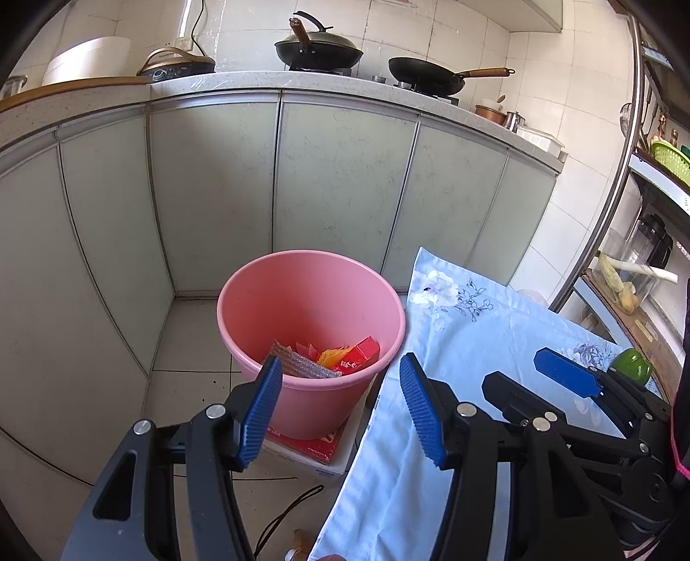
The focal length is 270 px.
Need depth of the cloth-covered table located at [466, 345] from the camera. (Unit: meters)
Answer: 0.311 meters
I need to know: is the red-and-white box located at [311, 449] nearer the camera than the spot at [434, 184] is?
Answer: yes
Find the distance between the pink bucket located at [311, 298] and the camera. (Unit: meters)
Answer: 0.428 meters
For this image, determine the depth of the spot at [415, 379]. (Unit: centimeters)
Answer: 9.8 centimeters
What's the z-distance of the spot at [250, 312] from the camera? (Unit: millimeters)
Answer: 354 millimeters
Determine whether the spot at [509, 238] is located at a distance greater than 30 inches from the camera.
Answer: yes
